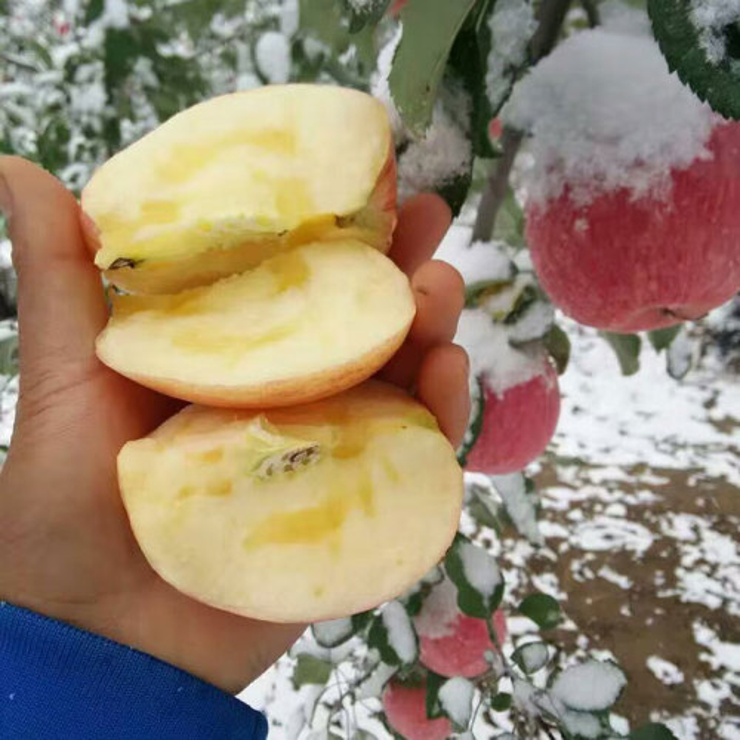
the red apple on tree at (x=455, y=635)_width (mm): 69
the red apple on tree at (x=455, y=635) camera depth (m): 0.943
